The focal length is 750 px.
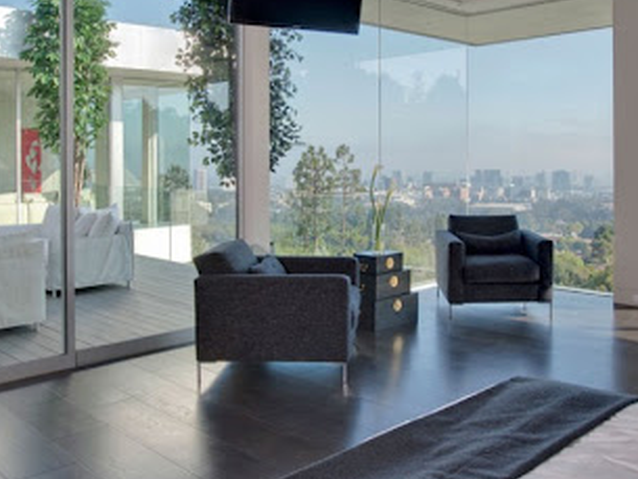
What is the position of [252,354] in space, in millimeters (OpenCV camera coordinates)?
(-407, 713, 4755)

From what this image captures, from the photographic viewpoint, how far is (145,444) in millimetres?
3814

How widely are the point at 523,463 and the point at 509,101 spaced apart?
7.31m

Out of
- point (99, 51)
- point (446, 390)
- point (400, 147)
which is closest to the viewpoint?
point (446, 390)

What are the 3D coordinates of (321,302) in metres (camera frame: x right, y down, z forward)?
(0.02, 0.39, 4.69)

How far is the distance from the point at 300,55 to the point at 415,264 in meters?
2.76

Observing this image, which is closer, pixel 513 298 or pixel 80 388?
pixel 80 388

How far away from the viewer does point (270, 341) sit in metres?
4.75

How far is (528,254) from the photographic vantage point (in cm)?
686

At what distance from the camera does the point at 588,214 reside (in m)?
7.98

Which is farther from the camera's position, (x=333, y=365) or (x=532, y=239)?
(x=532, y=239)

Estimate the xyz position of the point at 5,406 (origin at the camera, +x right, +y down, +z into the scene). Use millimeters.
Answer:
(-1781, 952, 4487)

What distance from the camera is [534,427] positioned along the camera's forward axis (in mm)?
2130

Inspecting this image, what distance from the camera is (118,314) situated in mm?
5650

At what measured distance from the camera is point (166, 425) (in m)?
4.09

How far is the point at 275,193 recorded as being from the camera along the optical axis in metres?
6.83

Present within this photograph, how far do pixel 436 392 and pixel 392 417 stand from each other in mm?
552

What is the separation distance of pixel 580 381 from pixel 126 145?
358cm

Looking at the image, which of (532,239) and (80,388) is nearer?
(80,388)

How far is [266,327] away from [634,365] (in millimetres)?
2545

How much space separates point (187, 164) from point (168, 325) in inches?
50.0

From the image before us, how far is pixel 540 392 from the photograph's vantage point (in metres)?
2.44

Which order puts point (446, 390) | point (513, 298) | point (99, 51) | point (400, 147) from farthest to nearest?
point (400, 147) → point (513, 298) → point (99, 51) → point (446, 390)
